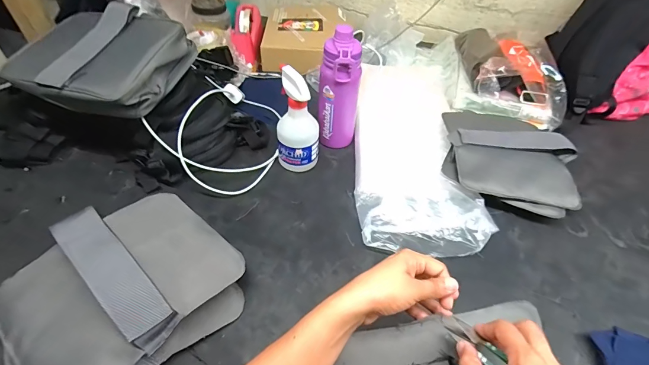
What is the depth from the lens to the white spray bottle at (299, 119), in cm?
62.7
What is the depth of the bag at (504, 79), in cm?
85.3
